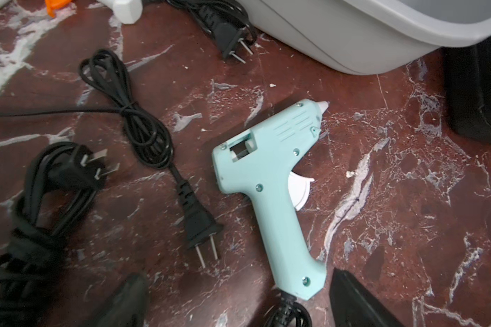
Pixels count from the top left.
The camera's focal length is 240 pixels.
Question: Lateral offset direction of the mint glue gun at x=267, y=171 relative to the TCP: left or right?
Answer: Right.

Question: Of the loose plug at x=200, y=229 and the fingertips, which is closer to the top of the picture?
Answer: The loose plug at x=200, y=229.

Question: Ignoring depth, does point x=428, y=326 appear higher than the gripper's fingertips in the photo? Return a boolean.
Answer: False.

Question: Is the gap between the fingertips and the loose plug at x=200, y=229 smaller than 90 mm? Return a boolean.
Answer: True

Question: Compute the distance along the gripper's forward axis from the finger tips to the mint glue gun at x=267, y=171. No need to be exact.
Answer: 8 cm.

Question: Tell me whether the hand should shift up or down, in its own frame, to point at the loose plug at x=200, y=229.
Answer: Down.

